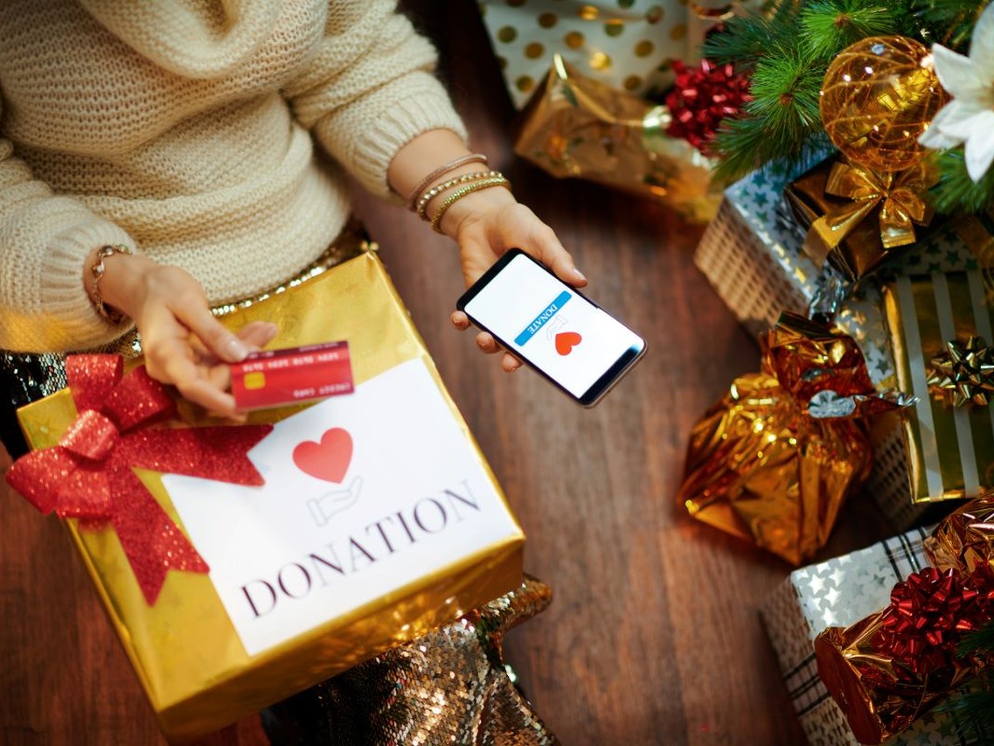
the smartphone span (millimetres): 147
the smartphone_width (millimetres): 75
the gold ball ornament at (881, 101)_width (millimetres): 94
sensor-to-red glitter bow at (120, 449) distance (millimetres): 859
